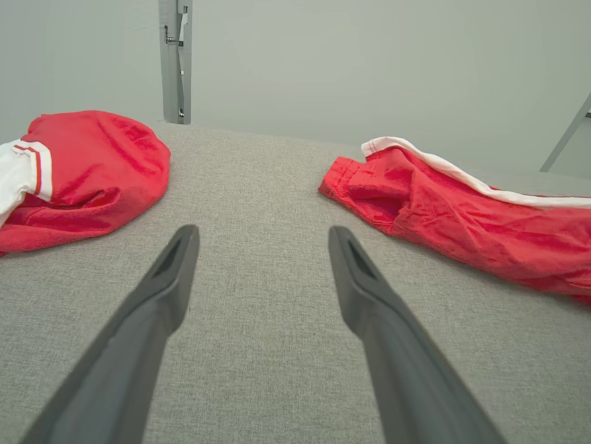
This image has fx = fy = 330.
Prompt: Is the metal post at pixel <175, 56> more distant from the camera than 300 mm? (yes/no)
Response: Yes

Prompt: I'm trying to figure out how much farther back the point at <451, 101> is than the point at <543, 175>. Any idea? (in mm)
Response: 215

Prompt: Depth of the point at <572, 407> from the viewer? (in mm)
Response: 236

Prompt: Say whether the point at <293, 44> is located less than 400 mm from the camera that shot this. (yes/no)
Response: No

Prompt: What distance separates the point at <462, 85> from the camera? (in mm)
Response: 749

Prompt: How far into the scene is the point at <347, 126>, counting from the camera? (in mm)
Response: 784

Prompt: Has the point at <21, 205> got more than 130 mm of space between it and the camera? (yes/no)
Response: Yes

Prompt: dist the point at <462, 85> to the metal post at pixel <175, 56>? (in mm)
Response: 627

